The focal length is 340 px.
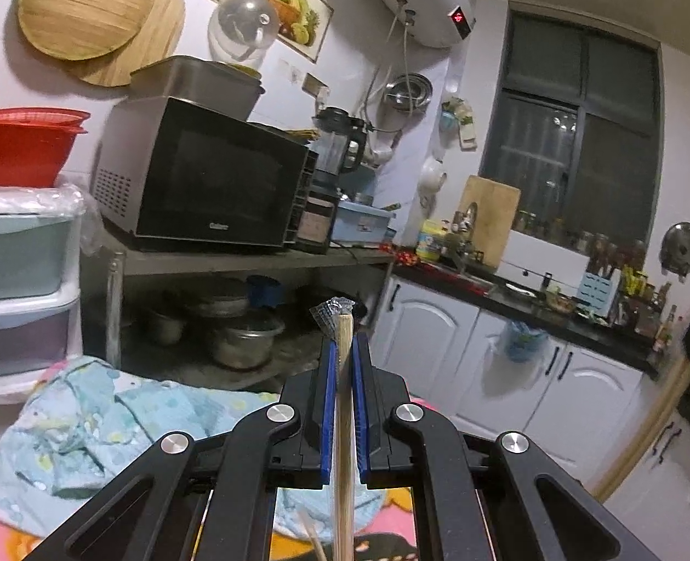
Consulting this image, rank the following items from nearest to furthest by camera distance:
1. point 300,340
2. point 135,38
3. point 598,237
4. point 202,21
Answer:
point 135,38, point 202,21, point 300,340, point 598,237

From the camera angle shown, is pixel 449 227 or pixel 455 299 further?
pixel 449 227

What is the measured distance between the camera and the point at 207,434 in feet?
1.32

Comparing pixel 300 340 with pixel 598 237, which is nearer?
pixel 300 340

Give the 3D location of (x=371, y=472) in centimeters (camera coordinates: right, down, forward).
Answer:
(0.6, 4.1, 6.4)

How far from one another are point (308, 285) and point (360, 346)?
1.49m

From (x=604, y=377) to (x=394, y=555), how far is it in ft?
4.32

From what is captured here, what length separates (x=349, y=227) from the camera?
1.21 metres

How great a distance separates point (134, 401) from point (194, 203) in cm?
37.9

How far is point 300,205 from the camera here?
882 millimetres

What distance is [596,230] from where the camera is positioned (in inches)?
60.60

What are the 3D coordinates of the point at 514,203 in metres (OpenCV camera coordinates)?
(0.952, -0.424, 1.689)

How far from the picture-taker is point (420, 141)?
1.66 meters

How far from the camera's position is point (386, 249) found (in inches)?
58.81

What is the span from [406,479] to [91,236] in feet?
2.11

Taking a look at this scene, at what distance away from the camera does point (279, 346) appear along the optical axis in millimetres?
1128

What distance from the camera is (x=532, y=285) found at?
5.495 feet

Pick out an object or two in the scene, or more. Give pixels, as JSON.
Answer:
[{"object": "pale chopstick", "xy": [342, 441]}]
